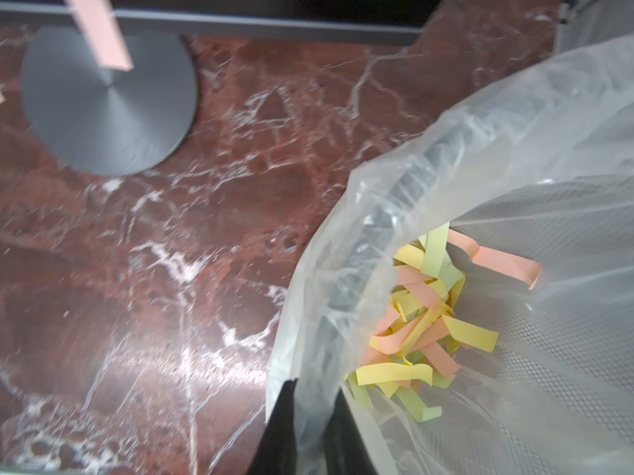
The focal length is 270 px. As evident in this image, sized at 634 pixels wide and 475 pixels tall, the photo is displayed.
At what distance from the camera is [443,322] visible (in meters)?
0.274

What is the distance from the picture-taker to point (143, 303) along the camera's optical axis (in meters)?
0.331

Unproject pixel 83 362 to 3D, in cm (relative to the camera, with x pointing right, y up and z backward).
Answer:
(-29.1, -14.6, -32.3)

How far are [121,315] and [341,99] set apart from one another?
0.385 m

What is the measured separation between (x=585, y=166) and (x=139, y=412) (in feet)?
1.551

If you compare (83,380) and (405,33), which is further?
(83,380)

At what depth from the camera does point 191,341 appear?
1.109 feet

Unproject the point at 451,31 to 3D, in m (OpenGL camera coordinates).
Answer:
(0.186, 0.267, -0.378)

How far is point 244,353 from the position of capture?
34.6 cm

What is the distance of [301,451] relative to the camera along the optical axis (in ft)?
0.236

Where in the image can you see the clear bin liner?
(555,144)

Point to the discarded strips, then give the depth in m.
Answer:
[419, 320], 0.278 m

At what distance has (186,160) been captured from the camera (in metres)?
0.337

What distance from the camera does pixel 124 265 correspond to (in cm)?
32.9

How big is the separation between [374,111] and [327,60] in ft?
0.290

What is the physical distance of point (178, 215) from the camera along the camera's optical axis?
0.336 meters

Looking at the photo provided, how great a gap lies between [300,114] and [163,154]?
6.99 inches

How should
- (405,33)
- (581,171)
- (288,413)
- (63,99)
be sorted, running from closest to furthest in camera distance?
1. (288,413)
2. (581,171)
3. (405,33)
4. (63,99)

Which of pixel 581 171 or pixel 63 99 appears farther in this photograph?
pixel 63 99
